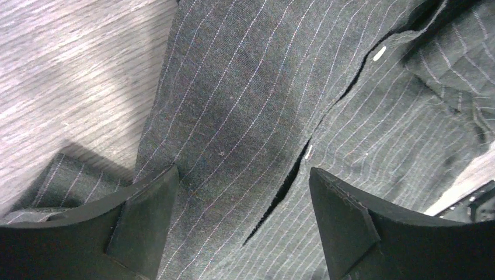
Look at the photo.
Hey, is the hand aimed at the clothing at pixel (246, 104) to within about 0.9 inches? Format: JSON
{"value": false}
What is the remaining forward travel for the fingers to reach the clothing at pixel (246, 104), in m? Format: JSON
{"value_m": 0.015}
